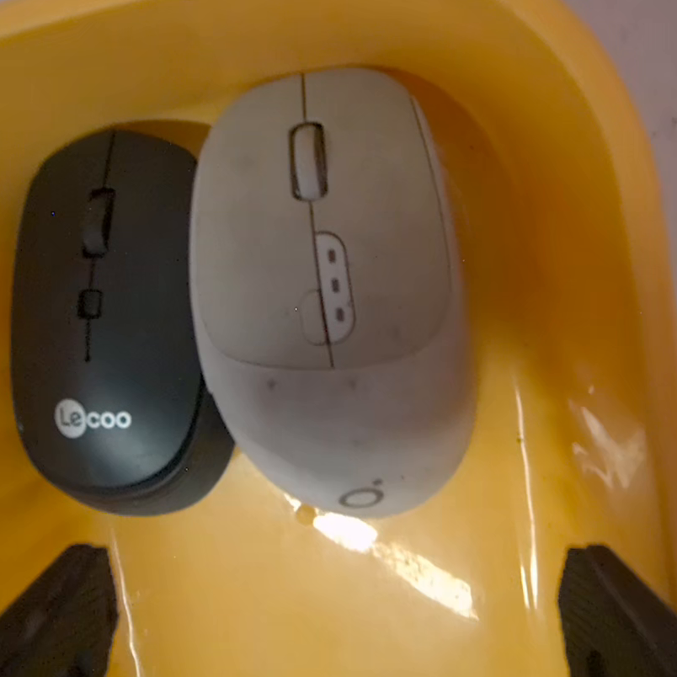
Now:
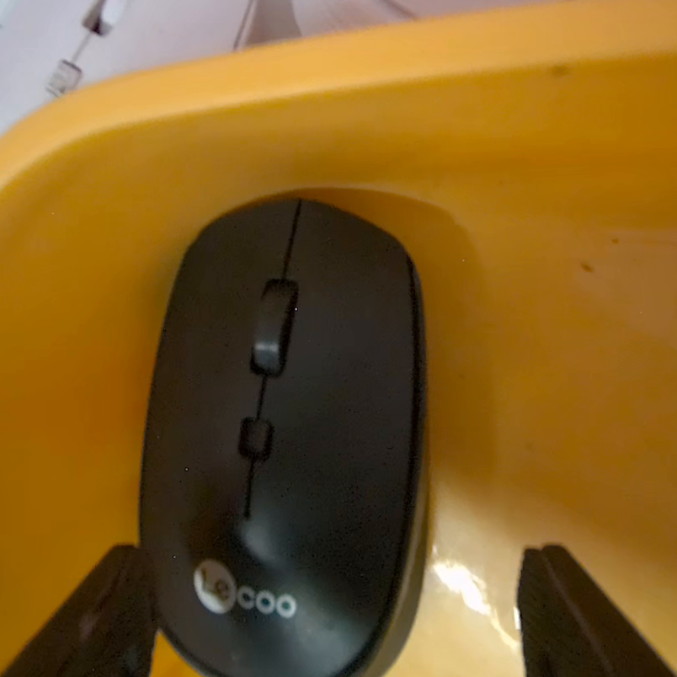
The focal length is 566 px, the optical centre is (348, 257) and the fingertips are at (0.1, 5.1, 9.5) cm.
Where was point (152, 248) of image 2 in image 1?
[1, 183]
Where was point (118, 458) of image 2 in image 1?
out of view
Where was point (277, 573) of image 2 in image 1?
[113, 397]
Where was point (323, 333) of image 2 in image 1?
[131, 216]
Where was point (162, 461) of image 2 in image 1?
[25, 344]
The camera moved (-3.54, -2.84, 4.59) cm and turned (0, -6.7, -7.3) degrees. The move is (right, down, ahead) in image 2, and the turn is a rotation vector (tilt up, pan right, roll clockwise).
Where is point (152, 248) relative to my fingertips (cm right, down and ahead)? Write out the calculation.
Same point in image 1: (1, 183)
Lens distortion: small
With the camera's turn undone = (1, 183) rotated by (0, 6.7, 7.3) degrees = (97, 151)
Disparity in y = 151 − 248 = -97 px
Pixels from centre = 151 − 257 = -106 px
Depth = (focal length × move down − pixels from centre × move ahead) / disparity = (566 × (-2.84) − (-106) × 4.59) / (-97) = (-1607.44 − (-486.54)) / (-97) = -1120.9 / (-97) = 11.6 cm
Right of the camera = (x − centre x) × depth / focal length = (152 − 348) × 11.6 / 566 = -4.0 cm
Down from the camera = (y − centre y) × depth / focal length = (248 − 257) × 11.6 / 566 = -0.2 cm
From the fingertips = (right, down, depth) − fingertips = (-4.0, -0.2, 11.6) − (0.1, 5.1, 9.5) = (-4.1, -5.3, 2.1) cm
Would closing now pinch that exact spot? no
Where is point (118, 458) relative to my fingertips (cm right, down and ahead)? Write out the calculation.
Same point in image 1: out of view, so can't triangulate
Depth by eye ≈ 13.3 cm
Right of the camera ≈ -5.4 cm
Down from the camera ≈ 4.4 cm
From the fingertips = (right, down, depth) − fingertips = (-5.4, 4.4, 13.3) − (0.1, 5.1, 9.5) = (-5.5, -0.7, 3.8) cm
Would closing now pinch that exact spot? no
